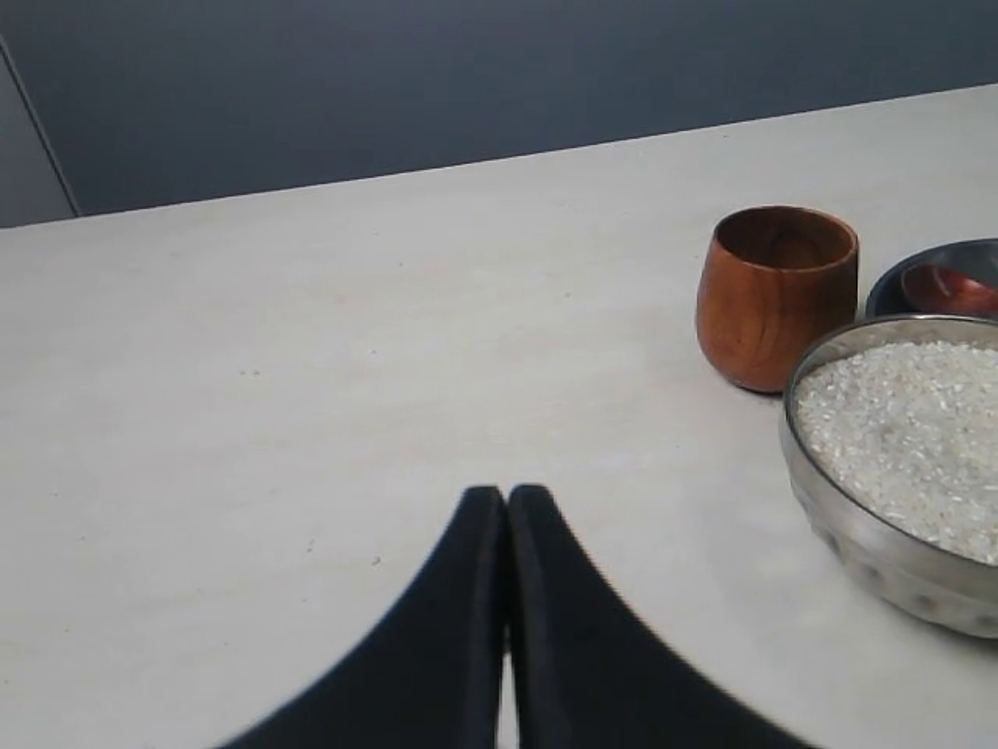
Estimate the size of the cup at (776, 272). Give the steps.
True span ≈ 9.6 cm
Opposite edges: (773, 392), (779, 207)
Span in pixels = √((779 - 773)² + (392 - 207)²) = 185 px
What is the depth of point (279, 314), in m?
0.50
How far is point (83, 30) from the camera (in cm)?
83.7
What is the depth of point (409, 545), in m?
0.33
